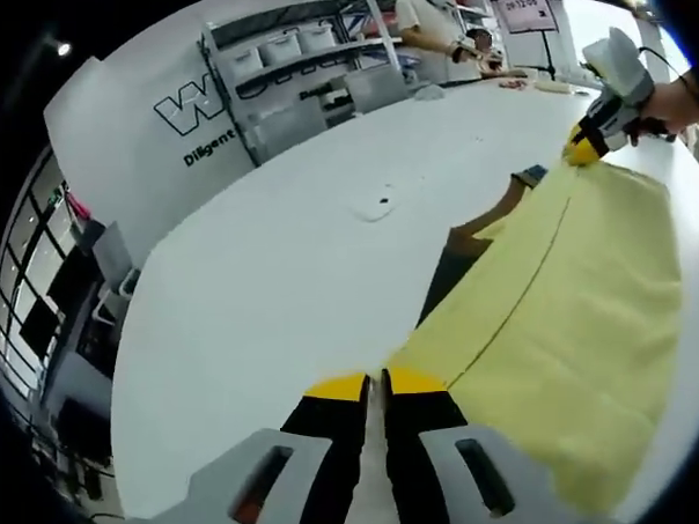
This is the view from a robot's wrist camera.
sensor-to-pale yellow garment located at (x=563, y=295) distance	4.5 in.
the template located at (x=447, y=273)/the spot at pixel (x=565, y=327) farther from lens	The template located at (x=447, y=273).
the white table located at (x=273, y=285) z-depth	9.1 in.
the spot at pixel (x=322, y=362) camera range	6.0 in.
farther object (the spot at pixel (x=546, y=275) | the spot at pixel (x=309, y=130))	The spot at pixel (x=309, y=130).
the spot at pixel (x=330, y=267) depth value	8.7 in.
